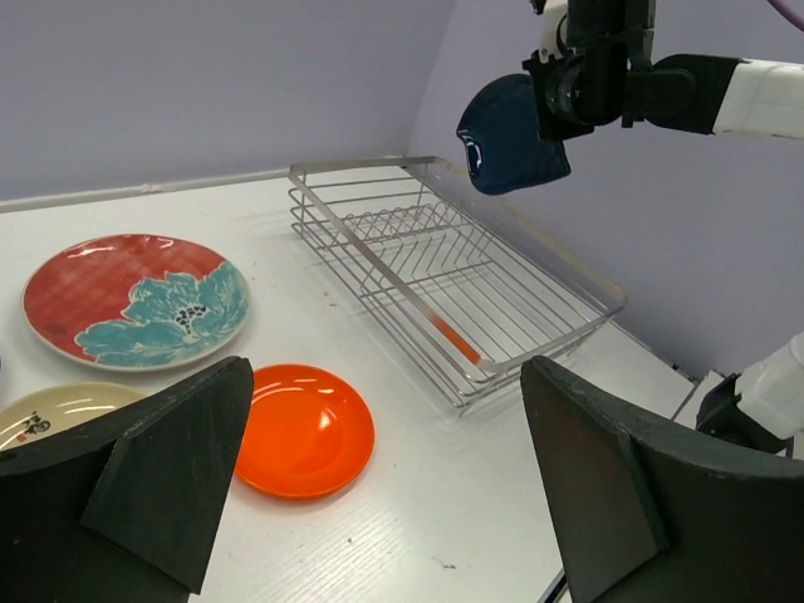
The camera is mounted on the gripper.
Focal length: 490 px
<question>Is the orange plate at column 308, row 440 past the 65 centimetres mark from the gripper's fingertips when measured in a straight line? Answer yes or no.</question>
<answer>No.</answer>
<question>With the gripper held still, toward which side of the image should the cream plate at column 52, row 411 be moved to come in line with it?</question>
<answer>right</answer>
